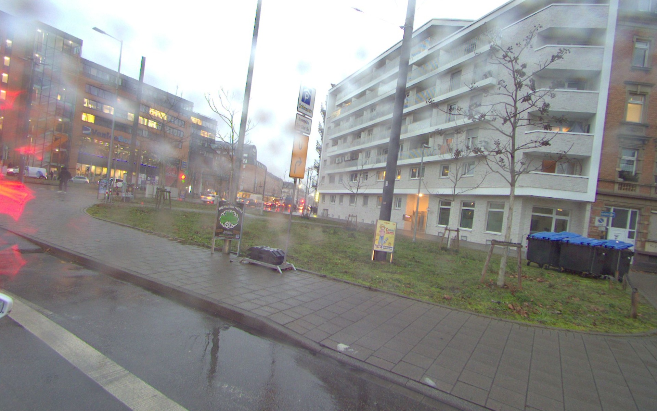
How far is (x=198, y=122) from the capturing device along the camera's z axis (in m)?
17.3

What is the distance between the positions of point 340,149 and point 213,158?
61.2ft

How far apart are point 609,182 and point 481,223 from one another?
8465mm

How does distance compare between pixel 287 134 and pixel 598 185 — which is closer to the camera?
pixel 287 134

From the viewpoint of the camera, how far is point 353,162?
154 feet

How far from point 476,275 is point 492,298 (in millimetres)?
2878

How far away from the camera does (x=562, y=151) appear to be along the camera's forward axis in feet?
20.5

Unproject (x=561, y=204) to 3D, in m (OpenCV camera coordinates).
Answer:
(16.44, -0.71, 24.02)

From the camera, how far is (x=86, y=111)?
77.6 m

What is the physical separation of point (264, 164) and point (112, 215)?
10.1m

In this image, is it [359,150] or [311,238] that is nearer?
[311,238]

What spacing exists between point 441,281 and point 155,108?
1578 centimetres

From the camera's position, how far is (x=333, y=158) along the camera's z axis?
56060 mm

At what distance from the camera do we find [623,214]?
23.0m

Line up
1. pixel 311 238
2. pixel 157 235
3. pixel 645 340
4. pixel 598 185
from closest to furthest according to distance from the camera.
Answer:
pixel 645 340, pixel 157 235, pixel 311 238, pixel 598 185

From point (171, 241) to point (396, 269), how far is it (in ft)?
20.1

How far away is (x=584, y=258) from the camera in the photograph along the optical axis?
41.1 ft

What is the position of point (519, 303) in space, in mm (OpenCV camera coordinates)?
(3769, 1702, 6699)

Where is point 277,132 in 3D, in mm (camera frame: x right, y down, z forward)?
(-1076, -1610, 6882)

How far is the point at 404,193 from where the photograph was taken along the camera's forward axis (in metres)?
36.3

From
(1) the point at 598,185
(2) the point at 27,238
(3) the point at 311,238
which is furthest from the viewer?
(1) the point at 598,185

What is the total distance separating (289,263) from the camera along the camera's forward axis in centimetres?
747

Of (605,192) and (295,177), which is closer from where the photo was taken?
(295,177)
